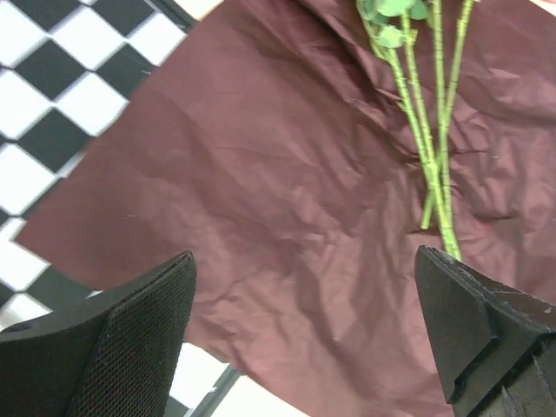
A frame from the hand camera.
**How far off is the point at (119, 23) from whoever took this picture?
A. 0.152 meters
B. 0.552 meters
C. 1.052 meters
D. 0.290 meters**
D

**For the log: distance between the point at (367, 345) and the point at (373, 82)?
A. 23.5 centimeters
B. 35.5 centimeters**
A

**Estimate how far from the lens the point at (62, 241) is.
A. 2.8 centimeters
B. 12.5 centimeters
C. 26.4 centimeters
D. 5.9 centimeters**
C

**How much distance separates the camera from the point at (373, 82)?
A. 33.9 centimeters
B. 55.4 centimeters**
A

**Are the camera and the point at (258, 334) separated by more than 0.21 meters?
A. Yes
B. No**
A

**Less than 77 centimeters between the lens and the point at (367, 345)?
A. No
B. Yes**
B

